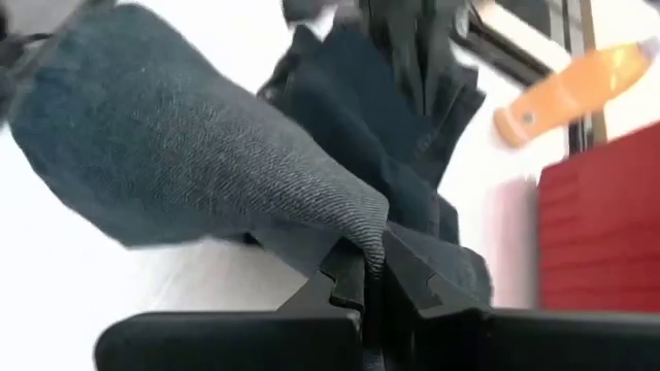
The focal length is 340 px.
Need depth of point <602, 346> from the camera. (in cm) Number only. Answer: 3.4
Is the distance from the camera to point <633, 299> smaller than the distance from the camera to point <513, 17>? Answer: yes
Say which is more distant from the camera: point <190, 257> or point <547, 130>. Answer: point <547, 130>
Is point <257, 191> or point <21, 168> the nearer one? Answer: point <257, 191>
